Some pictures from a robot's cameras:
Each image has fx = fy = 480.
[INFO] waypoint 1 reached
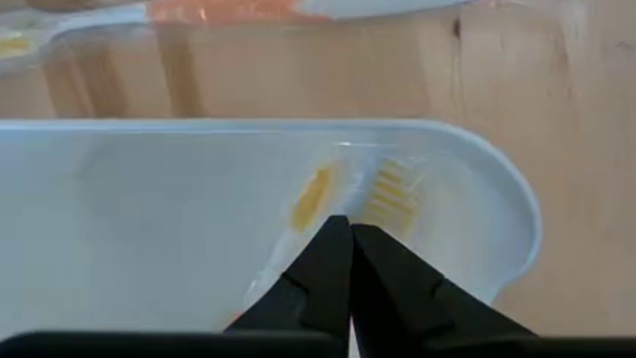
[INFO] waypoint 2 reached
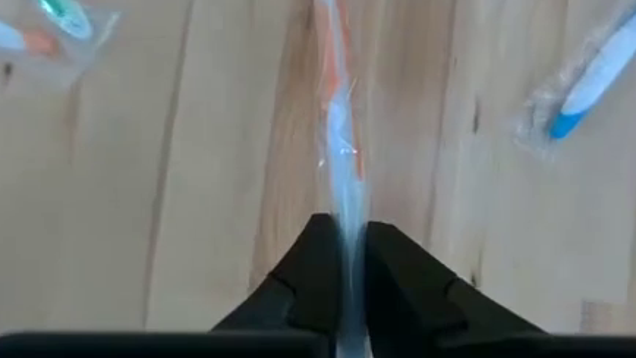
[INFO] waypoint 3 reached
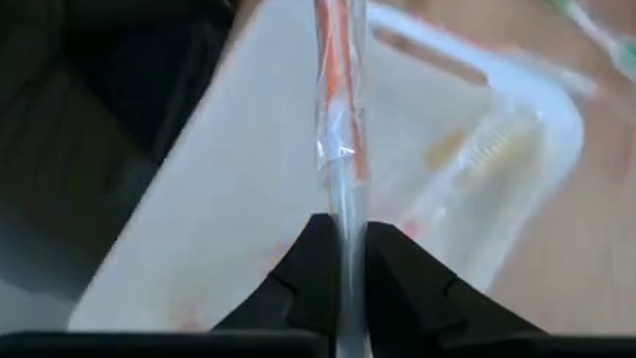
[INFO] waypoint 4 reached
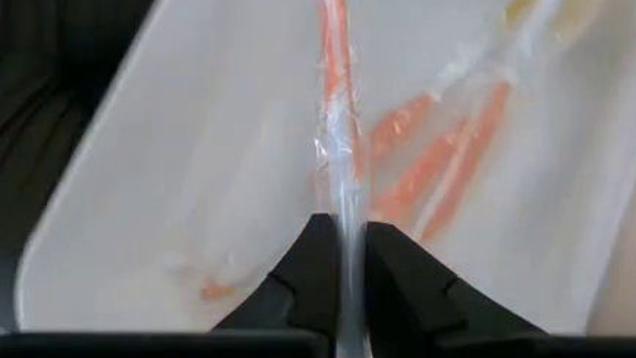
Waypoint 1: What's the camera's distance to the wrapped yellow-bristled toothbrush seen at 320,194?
16.4 cm.
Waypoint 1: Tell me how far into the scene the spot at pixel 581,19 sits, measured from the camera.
15.3 cm.
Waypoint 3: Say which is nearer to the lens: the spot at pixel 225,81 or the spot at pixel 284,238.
The spot at pixel 225,81.
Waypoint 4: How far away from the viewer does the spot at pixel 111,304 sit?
19.6 cm.
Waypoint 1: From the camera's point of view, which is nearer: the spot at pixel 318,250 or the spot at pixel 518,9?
The spot at pixel 318,250.
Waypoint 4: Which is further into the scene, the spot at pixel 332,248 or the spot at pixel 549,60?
The spot at pixel 549,60.
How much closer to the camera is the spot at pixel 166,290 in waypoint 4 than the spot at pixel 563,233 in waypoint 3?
4.9 cm.
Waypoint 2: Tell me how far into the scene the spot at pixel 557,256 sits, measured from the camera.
22.6 cm.
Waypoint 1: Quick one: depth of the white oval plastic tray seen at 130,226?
16.9 cm.
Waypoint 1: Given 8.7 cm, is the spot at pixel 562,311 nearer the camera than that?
Nope.
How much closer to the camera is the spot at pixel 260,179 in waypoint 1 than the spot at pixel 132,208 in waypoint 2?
4.7 cm.
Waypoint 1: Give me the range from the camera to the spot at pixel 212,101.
16.2 cm.
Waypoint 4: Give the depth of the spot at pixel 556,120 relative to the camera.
17.8 cm.
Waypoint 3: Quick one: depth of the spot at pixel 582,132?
24.8 cm.
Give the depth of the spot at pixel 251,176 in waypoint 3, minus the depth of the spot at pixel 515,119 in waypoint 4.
8.2 cm.
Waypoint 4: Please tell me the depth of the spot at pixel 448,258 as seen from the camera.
17.7 cm.
